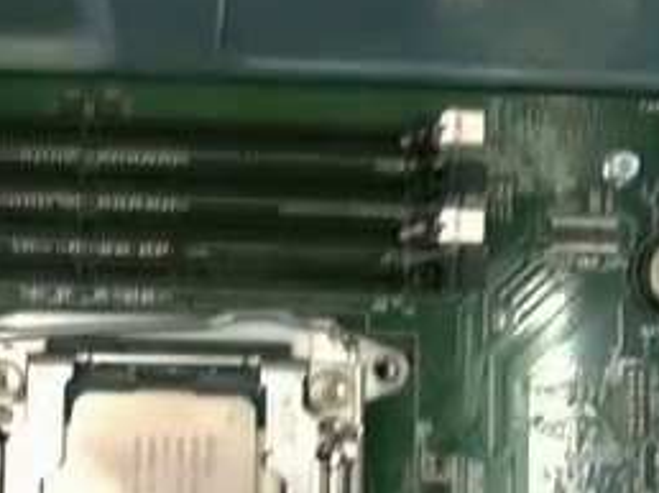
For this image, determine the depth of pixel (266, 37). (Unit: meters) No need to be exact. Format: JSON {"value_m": 0.21}
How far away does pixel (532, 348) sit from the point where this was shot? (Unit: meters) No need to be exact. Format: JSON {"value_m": 0.23}
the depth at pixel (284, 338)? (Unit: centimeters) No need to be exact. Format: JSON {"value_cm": 22}
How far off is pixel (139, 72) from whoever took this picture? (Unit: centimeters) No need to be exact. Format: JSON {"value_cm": 23}
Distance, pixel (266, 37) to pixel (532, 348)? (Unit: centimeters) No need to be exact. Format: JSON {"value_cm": 9}
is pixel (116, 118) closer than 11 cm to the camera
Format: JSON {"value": false}
